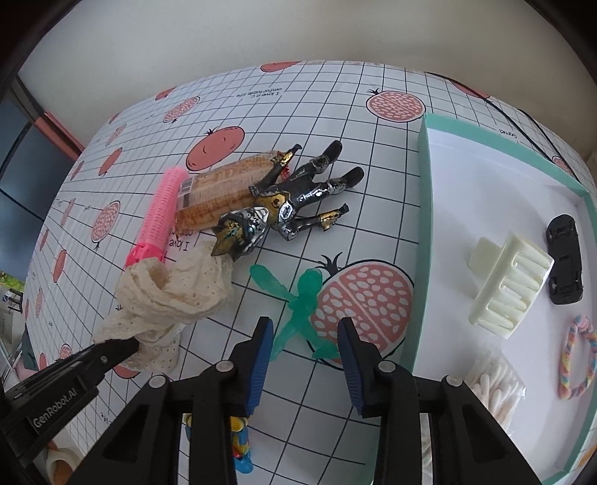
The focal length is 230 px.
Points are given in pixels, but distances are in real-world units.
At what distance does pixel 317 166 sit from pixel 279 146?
63mm

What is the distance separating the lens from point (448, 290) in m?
0.113

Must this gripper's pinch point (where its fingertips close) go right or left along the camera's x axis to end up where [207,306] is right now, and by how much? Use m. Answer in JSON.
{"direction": "left", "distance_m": 0.049}

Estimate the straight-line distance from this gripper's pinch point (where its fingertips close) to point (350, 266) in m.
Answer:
0.045

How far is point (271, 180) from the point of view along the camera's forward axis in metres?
0.135

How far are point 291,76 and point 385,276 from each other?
0.286 meters

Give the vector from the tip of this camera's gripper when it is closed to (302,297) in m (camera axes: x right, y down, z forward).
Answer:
(0.000, -0.017, 0.001)

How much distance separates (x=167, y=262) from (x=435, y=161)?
8.89 inches

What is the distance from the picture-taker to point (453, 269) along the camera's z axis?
116 millimetres

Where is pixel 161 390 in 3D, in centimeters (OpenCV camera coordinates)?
(-4.7, 4.3, 5.8)

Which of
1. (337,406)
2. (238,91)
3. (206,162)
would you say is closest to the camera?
(337,406)

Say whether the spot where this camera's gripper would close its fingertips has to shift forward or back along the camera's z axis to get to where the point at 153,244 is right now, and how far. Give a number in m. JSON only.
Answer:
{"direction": "forward", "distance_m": 0.022}

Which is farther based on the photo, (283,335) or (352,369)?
(283,335)

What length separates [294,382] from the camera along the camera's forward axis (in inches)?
4.53

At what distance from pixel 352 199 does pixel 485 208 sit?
3.99 inches

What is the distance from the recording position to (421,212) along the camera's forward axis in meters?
0.131

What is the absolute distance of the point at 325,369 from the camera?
0.376ft

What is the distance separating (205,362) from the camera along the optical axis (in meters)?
0.129

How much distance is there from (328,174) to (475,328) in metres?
0.143

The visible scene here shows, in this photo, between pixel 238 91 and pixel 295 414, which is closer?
pixel 295 414

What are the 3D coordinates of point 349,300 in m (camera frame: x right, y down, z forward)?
(0.027, 0.020, 0.125)

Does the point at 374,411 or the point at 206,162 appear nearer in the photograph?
the point at 374,411

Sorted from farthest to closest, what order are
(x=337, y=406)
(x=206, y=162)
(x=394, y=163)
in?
(x=206, y=162)
(x=394, y=163)
(x=337, y=406)

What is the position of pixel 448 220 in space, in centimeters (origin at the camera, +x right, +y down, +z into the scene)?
(9.7, -2.8, 12.6)

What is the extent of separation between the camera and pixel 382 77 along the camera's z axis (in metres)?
0.198

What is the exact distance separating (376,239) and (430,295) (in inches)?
1.84

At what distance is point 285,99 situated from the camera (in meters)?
0.209
